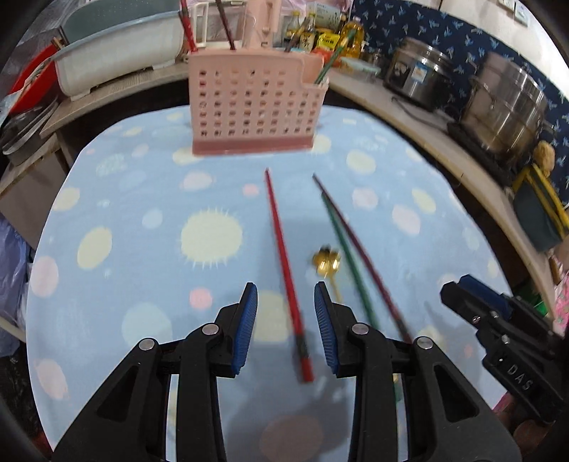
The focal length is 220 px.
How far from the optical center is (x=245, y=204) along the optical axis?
0.235 metres

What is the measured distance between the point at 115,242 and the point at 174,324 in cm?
11.4

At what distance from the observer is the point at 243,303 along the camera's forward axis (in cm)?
9.9

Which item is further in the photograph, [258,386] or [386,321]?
[386,321]

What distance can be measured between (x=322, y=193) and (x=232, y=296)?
0.533ft

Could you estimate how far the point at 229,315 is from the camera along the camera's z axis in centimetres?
9.0

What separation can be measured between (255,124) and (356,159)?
6.71 inches

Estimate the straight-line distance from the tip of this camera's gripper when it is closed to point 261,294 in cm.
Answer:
5.5

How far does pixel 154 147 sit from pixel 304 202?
0.814 feet

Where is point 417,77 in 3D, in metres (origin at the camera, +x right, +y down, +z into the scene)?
(0.470, -0.545, 0.525)

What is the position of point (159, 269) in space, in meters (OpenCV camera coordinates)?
(-0.114, 0.035, 0.174)

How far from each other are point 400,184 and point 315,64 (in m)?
0.229

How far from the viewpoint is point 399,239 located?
24.0 cm

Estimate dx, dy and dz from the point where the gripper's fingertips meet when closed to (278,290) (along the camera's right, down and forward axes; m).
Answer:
(-0.005, 0.016, 0.052)

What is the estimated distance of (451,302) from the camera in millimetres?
117

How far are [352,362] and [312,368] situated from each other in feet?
0.334

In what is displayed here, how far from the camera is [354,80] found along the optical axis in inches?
24.46

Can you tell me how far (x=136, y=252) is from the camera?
178mm

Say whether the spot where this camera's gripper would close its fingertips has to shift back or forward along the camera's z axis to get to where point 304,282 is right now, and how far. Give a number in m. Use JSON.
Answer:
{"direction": "forward", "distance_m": 0.061}

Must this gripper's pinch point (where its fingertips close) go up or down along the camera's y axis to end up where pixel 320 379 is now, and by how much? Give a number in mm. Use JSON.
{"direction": "down", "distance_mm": 81}

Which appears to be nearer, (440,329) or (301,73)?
(440,329)

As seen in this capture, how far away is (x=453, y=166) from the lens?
0.367m

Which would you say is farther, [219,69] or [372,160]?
[372,160]

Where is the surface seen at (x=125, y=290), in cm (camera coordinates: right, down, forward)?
(-14.4, 5.4, 15.4)

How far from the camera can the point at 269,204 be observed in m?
0.241

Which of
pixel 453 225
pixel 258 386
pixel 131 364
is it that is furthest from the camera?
pixel 453 225

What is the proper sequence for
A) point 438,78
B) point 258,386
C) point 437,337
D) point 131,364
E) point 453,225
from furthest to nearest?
point 438,78
point 453,225
point 437,337
point 258,386
point 131,364
